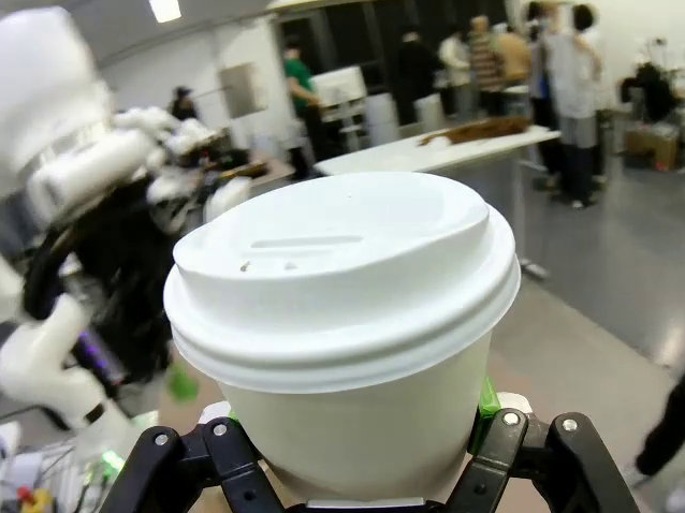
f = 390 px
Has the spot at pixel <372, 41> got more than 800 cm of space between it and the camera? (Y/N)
N
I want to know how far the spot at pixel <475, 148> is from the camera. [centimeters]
168.6 cm
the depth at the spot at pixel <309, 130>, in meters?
4.237 m
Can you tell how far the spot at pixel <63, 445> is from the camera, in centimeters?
76.0 cm
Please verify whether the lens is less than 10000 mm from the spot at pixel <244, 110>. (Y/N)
Y
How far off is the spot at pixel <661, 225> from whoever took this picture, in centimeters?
227.5 cm
